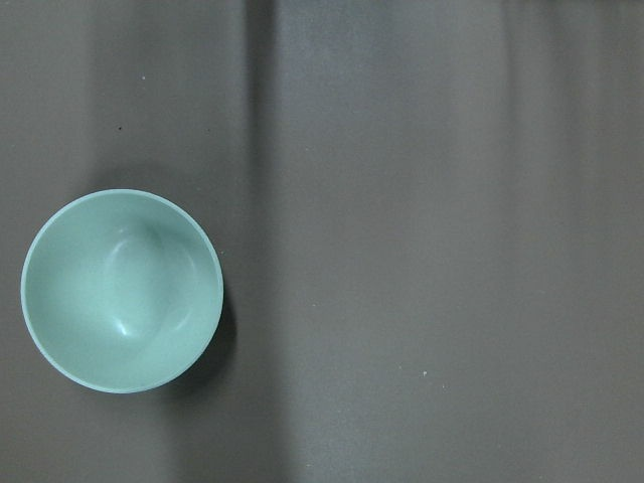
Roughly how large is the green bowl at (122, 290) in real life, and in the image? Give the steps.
Physical size ≈ 13.6 cm
Edges: (122, 189), (122, 392)
Size in pixels = 392 - 189 = 203 px
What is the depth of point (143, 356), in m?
0.347
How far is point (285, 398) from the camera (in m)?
0.364
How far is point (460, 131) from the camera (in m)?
0.361
